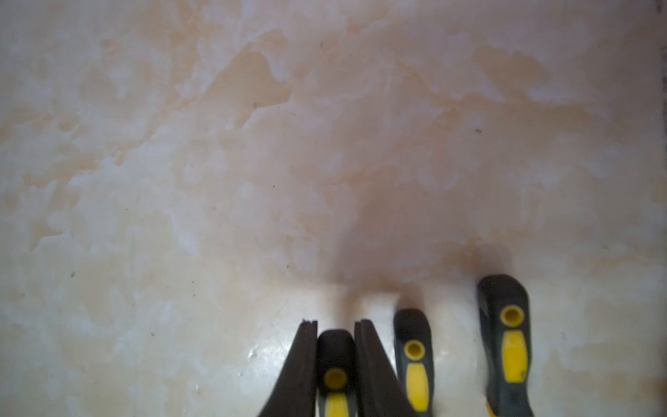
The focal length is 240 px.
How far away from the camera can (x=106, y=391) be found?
145 millimetres

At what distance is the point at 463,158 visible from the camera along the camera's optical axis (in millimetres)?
103

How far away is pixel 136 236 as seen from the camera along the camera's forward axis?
0.13m

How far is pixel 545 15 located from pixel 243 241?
0.520 feet

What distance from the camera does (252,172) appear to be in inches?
4.63

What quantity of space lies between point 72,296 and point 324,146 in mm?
171

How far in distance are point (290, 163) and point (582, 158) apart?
12.2cm

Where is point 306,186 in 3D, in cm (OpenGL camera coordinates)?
(-1.3, 1.0, -11.5)

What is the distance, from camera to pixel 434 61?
10.1 centimetres

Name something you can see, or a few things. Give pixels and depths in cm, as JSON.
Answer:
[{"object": "clamped file", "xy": [336, 379], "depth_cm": 7.4}]

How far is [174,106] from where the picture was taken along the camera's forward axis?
12.0cm

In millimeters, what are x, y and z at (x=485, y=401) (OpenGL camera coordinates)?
(70, -83, -111)

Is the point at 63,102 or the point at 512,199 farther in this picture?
the point at 63,102

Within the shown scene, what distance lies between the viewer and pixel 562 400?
0.350ft

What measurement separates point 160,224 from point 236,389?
3.64 inches

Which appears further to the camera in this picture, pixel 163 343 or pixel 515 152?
pixel 163 343

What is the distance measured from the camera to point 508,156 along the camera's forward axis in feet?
0.33
